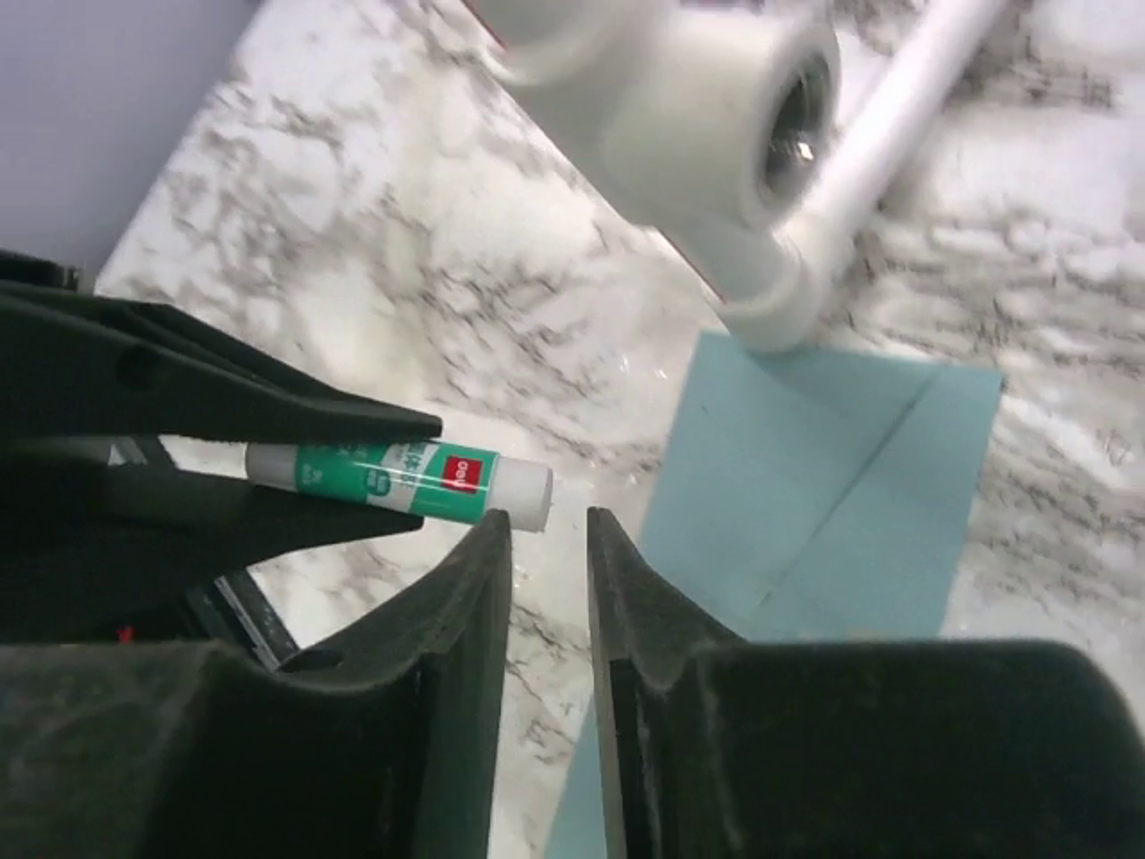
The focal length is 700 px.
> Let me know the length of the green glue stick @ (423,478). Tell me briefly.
I'd guess 0.073 m.
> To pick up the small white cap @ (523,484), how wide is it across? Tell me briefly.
Around 0.014 m across.
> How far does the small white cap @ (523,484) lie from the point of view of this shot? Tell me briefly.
Around 0.172 m.
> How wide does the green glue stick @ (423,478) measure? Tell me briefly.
roughly 0.016 m
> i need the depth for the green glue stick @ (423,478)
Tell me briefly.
About 0.170 m from the camera.
